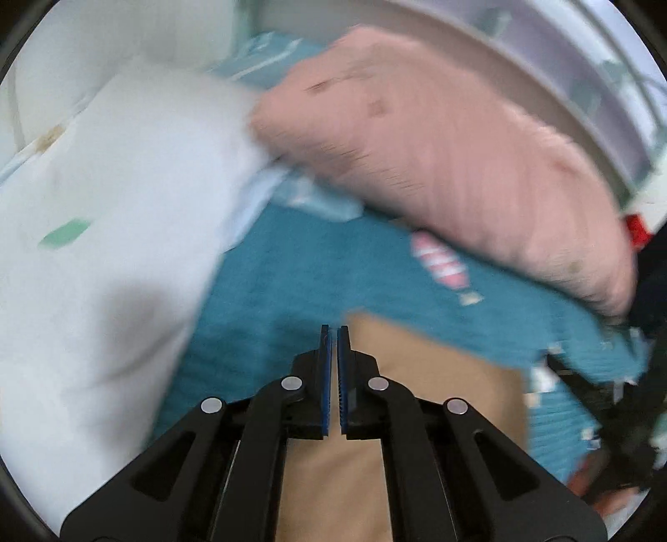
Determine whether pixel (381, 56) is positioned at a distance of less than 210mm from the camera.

No.

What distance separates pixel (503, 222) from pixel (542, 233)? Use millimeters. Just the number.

89

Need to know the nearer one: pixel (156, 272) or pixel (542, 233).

pixel (156, 272)

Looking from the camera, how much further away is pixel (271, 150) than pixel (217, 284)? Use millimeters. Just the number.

50

